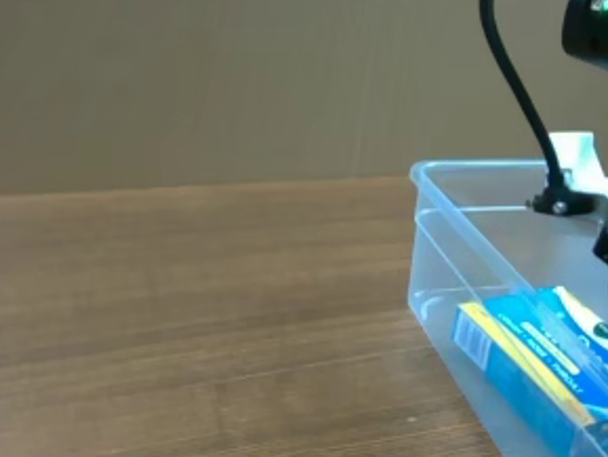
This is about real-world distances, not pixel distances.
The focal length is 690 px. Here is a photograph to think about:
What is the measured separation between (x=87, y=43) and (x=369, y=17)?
0.234m

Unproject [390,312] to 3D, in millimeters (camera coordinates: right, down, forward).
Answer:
(58, 57, 462)

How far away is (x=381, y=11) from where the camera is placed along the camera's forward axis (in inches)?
23.34

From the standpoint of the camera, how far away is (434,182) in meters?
0.436

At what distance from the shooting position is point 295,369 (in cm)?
40.1

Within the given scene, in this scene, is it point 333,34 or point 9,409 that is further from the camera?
point 333,34

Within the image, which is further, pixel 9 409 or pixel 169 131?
pixel 169 131

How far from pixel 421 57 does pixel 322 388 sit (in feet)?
1.165

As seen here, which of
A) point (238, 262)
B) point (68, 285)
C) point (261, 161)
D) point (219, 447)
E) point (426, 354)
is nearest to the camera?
point (219, 447)

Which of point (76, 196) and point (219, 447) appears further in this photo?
point (76, 196)

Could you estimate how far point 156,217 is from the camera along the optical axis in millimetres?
561

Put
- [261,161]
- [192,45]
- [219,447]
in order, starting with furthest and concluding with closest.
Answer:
[261,161] > [192,45] > [219,447]

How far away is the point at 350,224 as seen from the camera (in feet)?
1.905

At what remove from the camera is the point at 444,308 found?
41.0cm

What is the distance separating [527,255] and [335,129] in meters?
0.230

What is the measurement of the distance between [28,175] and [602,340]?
0.455m

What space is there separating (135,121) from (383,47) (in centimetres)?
22.6

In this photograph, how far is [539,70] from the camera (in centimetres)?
66.9

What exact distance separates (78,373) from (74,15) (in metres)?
0.285

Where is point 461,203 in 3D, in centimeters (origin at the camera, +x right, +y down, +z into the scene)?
(10.3, -1.6, 44.7)

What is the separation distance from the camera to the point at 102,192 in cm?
59.8

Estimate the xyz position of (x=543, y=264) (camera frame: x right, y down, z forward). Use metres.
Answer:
(0.172, 0.026, 0.487)

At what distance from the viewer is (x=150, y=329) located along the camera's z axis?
0.425 meters
